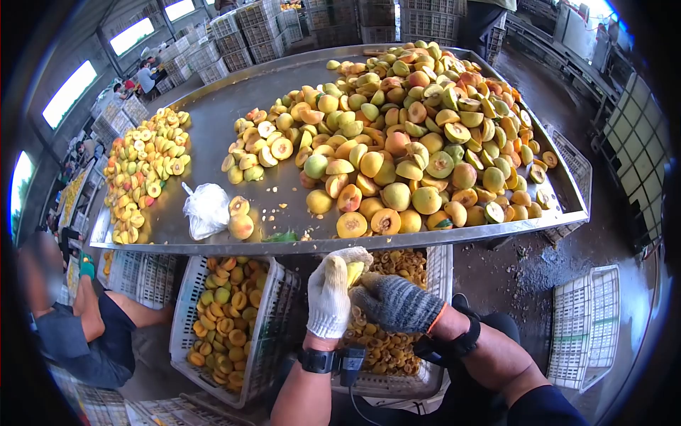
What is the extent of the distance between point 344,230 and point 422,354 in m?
0.287

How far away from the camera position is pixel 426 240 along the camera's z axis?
395 millimetres

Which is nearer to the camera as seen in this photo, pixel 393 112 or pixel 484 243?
pixel 393 112

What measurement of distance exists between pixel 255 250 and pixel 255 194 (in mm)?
204

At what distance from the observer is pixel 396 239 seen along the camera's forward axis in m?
0.407

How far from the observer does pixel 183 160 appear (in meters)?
0.672

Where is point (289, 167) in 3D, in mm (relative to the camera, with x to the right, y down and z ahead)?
(-158, -135, 591)

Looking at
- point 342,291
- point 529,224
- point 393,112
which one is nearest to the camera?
point 342,291

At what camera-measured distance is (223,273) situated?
659 millimetres

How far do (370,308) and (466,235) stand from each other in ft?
0.836

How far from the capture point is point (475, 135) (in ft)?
1.498

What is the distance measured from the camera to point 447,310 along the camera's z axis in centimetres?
23.7

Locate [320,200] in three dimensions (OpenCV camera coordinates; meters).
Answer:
(-0.058, -0.033, 0.494)

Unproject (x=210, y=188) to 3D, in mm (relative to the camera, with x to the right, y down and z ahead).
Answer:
(-354, -70, 490)

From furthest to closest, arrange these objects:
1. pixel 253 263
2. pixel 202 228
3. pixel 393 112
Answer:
pixel 253 263 → pixel 393 112 → pixel 202 228

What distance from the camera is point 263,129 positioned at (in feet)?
1.952

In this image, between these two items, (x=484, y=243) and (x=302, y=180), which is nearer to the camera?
(x=302, y=180)

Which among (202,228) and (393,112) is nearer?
(202,228)

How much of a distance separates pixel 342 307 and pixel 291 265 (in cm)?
56.3

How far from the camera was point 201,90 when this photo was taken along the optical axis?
1.050 metres

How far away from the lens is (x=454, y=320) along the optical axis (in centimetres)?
22.7

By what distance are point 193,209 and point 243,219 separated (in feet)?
0.513

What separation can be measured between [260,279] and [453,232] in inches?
23.23
